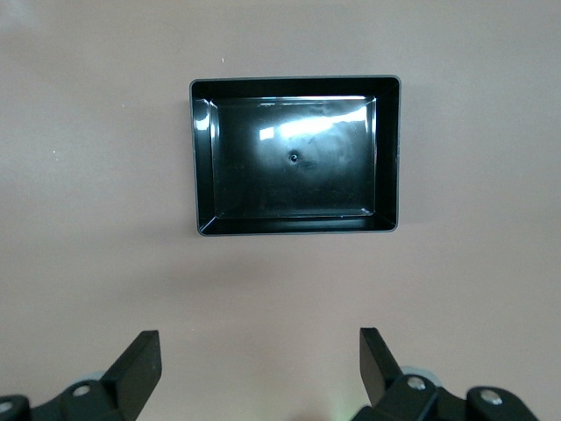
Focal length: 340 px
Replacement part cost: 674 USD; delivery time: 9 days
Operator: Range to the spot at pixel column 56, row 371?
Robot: The z-distance from the camera to the spot at pixel column 56, row 371 is 0.686 m.
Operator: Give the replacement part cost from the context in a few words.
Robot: 674 USD
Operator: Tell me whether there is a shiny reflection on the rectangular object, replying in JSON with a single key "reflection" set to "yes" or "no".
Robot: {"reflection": "yes"}
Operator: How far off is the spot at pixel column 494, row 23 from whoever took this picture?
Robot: In this image, the depth of the spot at pixel column 494, row 23 is roughly 0.584 m.
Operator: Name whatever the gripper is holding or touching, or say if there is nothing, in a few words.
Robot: Nothing at all
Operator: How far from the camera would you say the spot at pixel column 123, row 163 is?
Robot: The image puts the spot at pixel column 123, row 163 at a depth of 0.623 m.
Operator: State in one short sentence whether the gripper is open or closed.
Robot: The gripper is open.
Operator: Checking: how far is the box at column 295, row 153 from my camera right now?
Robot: The box at column 295, row 153 sits 0.620 m from the camera.
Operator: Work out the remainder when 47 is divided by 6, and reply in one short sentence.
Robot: The remainder is 5.
